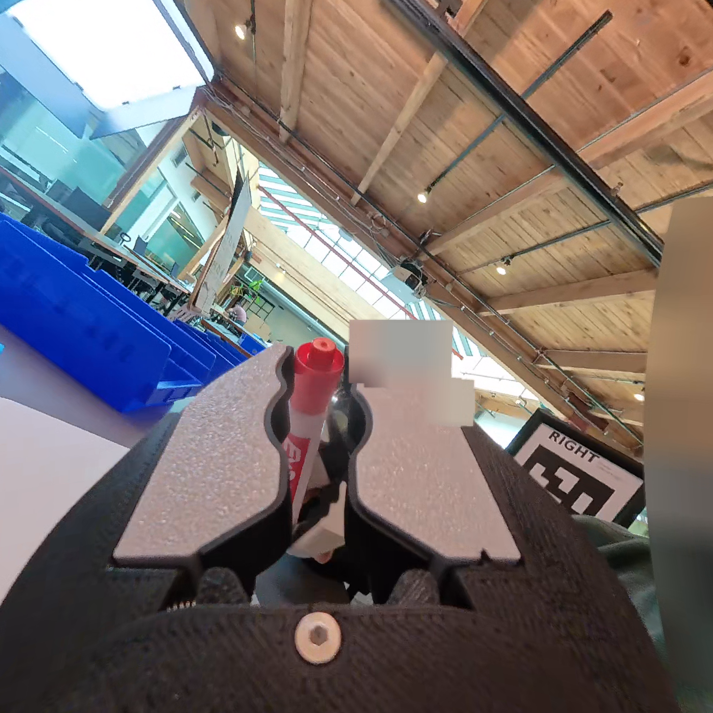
How far off is the spot at (384,169) from whoever took this picture? No need to be exact. The estimated depth of the spot at (384,169) from the camera is 4.8 metres.
Depth of the spot at (547,71) from the viewer? No need to be exact. The estimated depth of the spot at (547,71) from the camera is 2.6 metres.
Of the spot at (198,534) and the spot at (521,144), which has the smaller depth? Checking the spot at (198,534) against the spot at (521,144), the one with less depth is the spot at (198,534).
